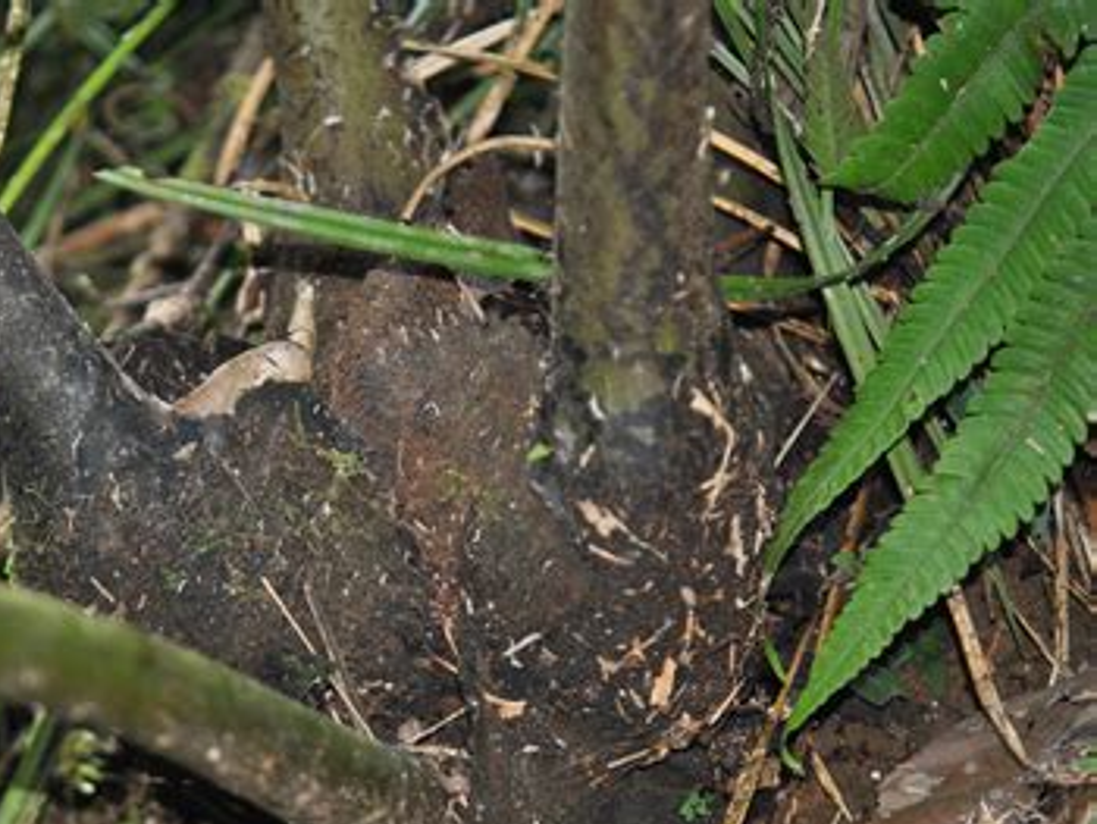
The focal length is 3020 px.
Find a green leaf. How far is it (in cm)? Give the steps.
Position in the image: (346, 227)
Opposite edges: (98, 177), (550, 271)
Apparent span = √((550 - 98)² + (271 - 177)²) = 462 px
Physical span ≈ 15.9 cm
Depth = focal length × physical span / apparent span = 3020 × 15.9 / 462 = 103.9 cm
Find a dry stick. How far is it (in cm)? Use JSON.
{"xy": [756, 756], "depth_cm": 112.4}
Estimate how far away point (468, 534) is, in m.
1.08
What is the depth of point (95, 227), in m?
1.56
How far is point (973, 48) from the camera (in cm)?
105.6
